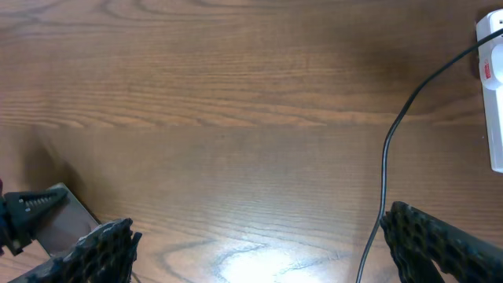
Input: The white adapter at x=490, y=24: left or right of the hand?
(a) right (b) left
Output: (a)
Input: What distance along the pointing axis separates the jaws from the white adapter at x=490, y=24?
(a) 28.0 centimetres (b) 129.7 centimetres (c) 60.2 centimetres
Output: (a)
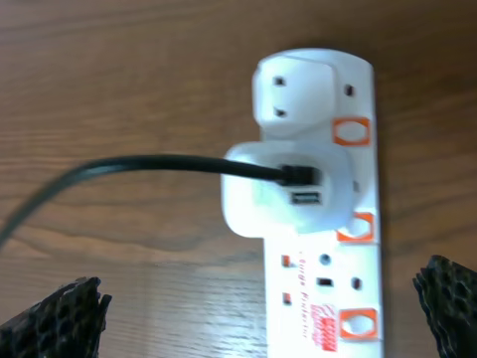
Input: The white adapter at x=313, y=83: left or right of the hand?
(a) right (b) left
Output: (a)
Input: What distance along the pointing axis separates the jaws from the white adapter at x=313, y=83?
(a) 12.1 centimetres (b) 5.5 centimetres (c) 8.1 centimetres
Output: (a)
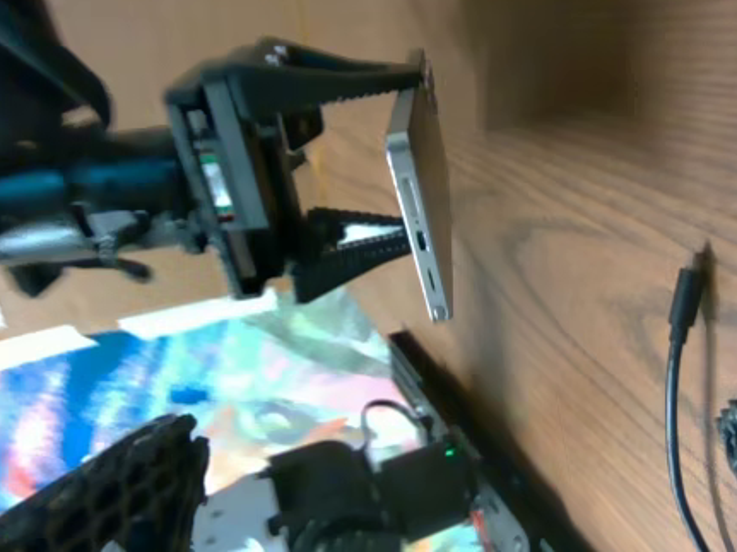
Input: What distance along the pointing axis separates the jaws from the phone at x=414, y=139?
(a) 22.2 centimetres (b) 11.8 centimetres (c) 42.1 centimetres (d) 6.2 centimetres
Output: (b)
